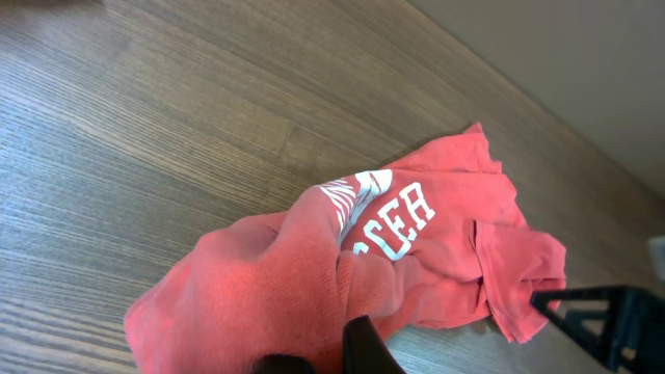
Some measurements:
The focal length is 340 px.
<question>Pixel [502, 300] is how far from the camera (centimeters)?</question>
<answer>about 38.8 cm</answer>
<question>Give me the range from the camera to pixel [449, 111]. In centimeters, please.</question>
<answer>about 47.7 cm</answer>
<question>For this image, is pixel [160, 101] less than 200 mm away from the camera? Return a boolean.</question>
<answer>false</answer>
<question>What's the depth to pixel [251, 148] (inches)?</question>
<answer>about 12.8 in</answer>
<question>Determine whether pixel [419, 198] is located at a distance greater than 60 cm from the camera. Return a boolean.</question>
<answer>false</answer>
